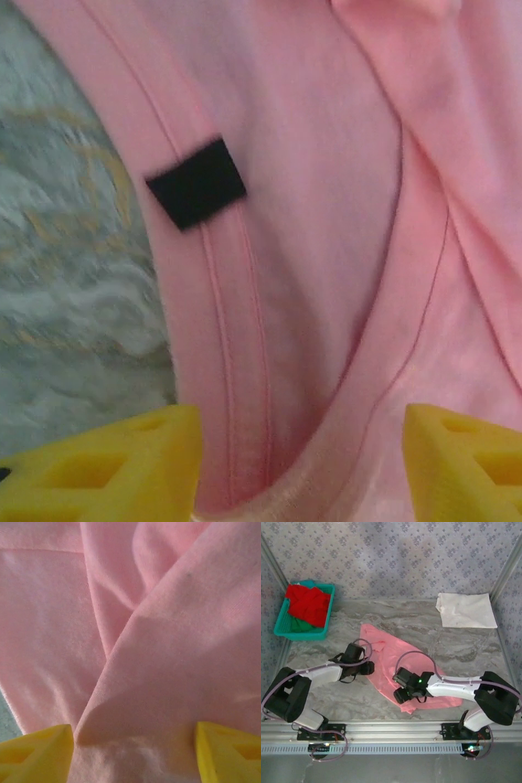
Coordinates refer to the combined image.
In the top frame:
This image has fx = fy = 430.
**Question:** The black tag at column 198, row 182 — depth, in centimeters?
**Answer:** Roughly 10.4 centimeters.

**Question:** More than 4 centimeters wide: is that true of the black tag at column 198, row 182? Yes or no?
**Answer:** No.

